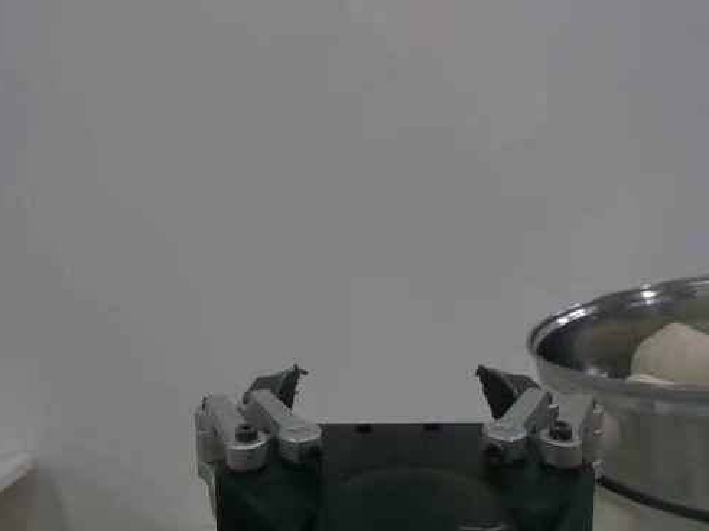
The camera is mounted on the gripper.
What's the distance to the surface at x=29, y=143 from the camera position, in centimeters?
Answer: Close to 59.4 cm.
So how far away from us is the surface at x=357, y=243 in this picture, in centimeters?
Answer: I'd say 62.7 cm.
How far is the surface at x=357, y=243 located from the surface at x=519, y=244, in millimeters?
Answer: Best guess: 219 mm.
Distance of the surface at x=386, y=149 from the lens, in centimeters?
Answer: The depth is 61.5 cm.
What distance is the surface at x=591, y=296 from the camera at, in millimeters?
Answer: 649 mm from the camera.
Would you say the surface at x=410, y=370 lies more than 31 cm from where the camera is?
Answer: Yes.
